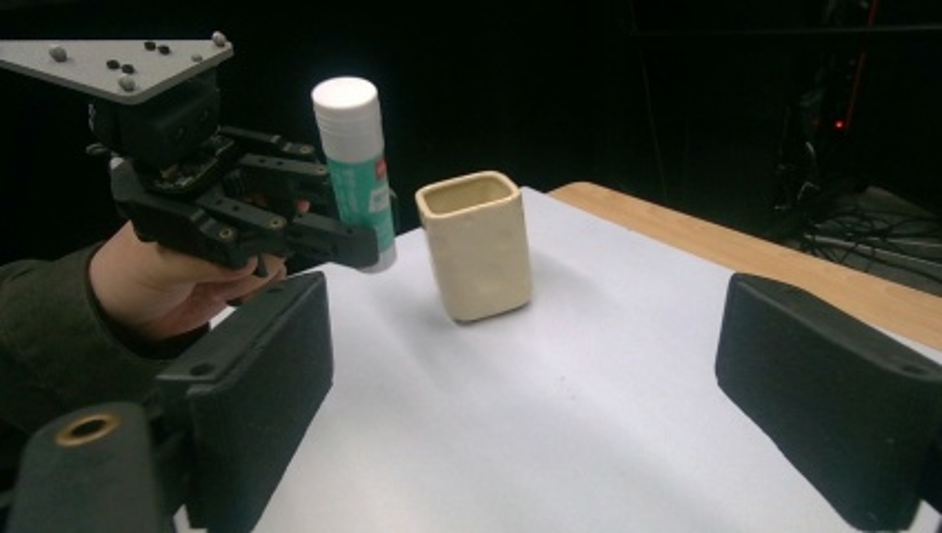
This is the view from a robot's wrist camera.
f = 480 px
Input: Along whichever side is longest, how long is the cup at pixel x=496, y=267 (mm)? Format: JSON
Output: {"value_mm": 130}
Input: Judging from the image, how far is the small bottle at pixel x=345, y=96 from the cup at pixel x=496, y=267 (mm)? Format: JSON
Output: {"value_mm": 233}
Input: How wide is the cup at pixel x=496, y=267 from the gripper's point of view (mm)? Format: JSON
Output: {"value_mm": 78}
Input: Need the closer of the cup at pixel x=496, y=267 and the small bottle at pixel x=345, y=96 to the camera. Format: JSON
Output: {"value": "small bottle"}
